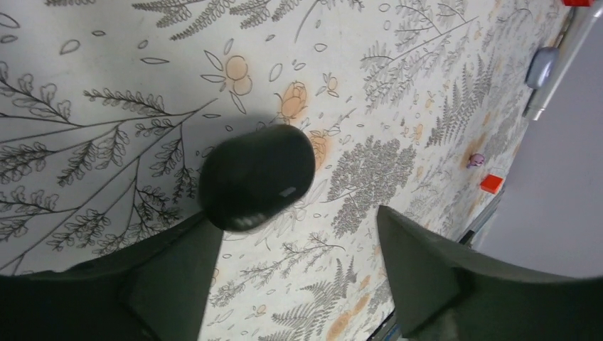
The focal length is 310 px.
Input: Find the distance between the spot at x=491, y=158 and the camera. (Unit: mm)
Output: 541 millimetres
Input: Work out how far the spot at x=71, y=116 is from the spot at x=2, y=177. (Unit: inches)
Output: 1.0 inches
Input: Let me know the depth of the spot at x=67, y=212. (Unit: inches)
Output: 4.1 inches
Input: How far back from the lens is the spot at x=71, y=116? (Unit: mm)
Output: 95 millimetres
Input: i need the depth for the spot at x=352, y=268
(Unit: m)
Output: 0.300 metres
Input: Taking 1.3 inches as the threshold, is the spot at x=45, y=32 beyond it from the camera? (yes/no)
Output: Yes
